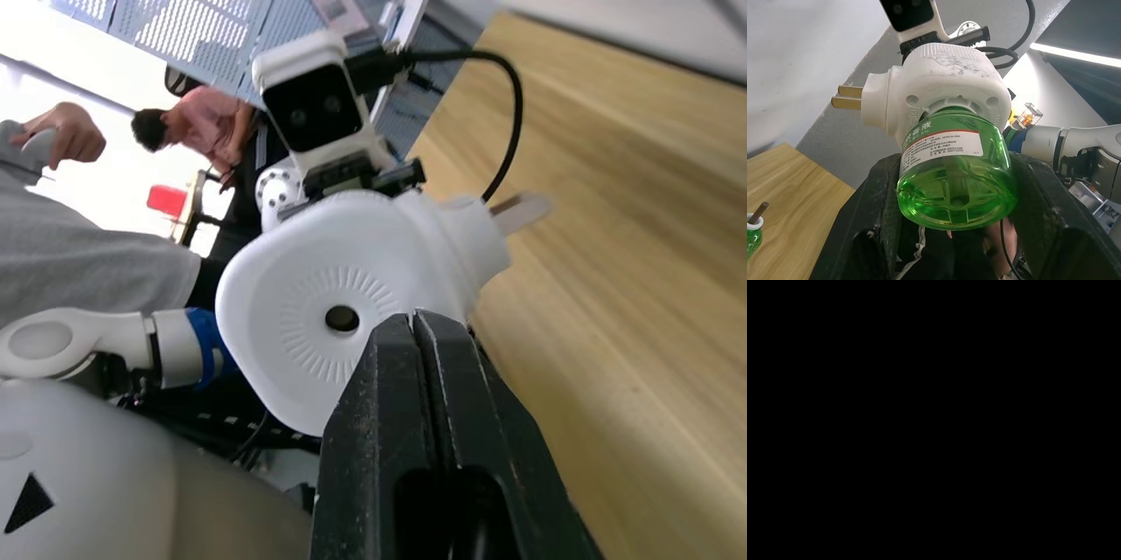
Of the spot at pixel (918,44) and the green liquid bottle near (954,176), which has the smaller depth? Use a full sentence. Looking at the spot at pixel (918,44) and the green liquid bottle near (954,176), what sits nearer the lens is the green liquid bottle near (954,176).
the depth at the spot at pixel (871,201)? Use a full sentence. The scene depth at the spot at pixel (871,201) is 6.4 centimetres.
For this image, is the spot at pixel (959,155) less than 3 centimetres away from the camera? no
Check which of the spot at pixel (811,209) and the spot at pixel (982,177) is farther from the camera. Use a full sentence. Comparing the spot at pixel (982,177) and the spot at pixel (811,209), the more distant object is the spot at pixel (811,209).
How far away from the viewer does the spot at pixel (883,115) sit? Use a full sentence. The distance from the camera to the spot at pixel (883,115) is 12.2 centimetres.
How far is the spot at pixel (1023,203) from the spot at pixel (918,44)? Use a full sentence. A string stretched from the spot at pixel (1023,203) to the spot at pixel (918,44) would measure 18.0 centimetres.
